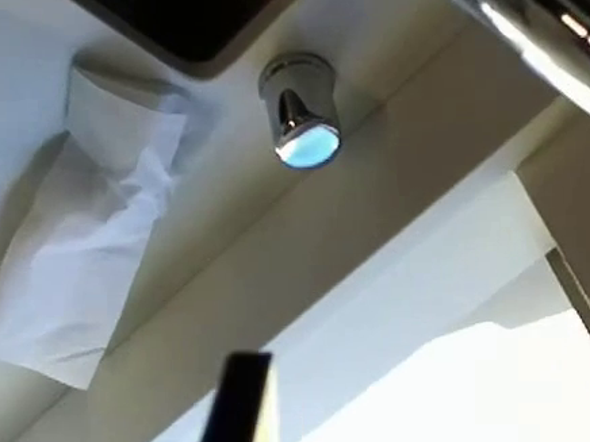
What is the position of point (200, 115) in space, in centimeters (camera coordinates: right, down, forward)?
(-5.7, -6.4, 62.2)

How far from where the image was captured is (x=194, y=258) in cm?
69.9

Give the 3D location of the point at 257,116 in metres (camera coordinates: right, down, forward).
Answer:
(-0.023, -0.065, 0.631)

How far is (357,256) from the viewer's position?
1.971 ft

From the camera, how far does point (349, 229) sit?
617 millimetres

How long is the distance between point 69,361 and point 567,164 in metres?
0.358

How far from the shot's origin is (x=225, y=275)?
0.687 metres

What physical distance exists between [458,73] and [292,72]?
101 mm

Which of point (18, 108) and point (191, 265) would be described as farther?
point (191, 265)

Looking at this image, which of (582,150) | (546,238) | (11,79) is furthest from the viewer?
(546,238)

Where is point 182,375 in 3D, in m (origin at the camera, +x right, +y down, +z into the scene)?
(-0.076, 0.105, 0.674)

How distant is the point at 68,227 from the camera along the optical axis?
2.012 feet

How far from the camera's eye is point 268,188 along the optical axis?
67.0 cm

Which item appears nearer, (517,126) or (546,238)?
(517,126)

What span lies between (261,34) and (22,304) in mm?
236

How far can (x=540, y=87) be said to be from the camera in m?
0.554

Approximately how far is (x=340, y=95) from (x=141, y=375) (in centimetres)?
24.5

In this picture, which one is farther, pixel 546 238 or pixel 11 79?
pixel 546 238

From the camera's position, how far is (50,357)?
2.236 feet

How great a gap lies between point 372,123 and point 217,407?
518 millimetres

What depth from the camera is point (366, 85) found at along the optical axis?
0.631 meters

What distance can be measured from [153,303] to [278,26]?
23.3 cm

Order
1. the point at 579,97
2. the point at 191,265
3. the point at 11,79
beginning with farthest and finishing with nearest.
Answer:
the point at 191,265, the point at 11,79, the point at 579,97
